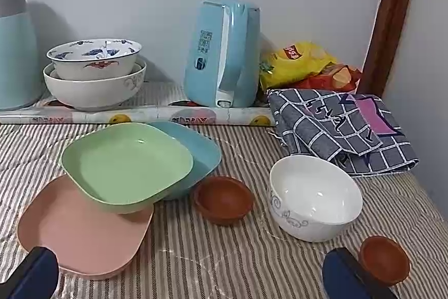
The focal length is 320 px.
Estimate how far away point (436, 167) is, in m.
0.548
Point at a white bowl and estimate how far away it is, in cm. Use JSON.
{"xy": [315, 200], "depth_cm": 39.6}
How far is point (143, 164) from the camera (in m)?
0.401
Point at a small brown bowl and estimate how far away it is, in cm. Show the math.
Pixel: (223, 200)
Edge pixels: (203, 179), (241, 218)
Size in pixels = √((241 − 203)² + (218 − 179)²) = 54 px
Actual size ≈ 6.7 cm
Depth = focal length × actual size ÷ size in pixels = 320 × 6.7 ÷ 54 = 39.7 cm
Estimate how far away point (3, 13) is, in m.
0.448
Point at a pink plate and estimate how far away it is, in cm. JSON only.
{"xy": [92, 242], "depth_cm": 33.0}
